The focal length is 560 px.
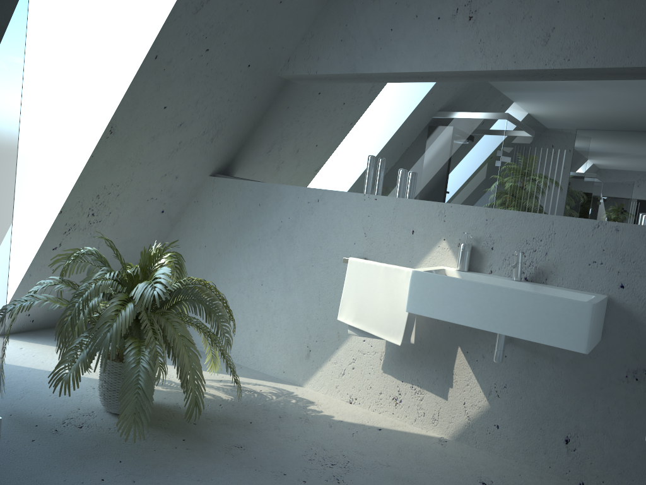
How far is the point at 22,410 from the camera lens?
2673mm

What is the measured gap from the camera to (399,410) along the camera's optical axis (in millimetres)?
3106

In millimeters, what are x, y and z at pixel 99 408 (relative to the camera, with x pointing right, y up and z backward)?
(-1121, -830, -2803)

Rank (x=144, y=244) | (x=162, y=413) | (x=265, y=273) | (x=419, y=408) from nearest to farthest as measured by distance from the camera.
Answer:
1. (x=162, y=413)
2. (x=419, y=408)
3. (x=265, y=273)
4. (x=144, y=244)

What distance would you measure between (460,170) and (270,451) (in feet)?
5.68

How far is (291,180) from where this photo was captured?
3658 millimetres

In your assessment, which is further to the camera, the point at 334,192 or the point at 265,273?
the point at 265,273

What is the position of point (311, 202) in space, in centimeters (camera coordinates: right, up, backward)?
(-7, 25, -343)

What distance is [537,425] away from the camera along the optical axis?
270 cm

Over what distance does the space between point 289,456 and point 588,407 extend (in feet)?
4.56

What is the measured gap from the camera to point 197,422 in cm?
277

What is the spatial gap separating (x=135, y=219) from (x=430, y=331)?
6.84 ft

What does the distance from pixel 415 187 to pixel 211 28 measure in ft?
4.61

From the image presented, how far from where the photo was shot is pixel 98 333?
2.38m

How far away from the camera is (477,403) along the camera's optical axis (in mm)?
2864

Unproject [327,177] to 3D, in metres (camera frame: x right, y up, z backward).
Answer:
(0.03, 0.41, -3.50)

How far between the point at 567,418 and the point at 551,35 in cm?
181

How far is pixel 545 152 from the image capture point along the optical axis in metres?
2.79

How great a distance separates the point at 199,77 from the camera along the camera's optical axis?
319 cm

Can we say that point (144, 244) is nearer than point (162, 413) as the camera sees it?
No

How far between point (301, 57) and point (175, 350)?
1.95 m

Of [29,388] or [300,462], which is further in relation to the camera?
[29,388]

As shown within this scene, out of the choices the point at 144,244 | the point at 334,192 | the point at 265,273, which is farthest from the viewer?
the point at 144,244
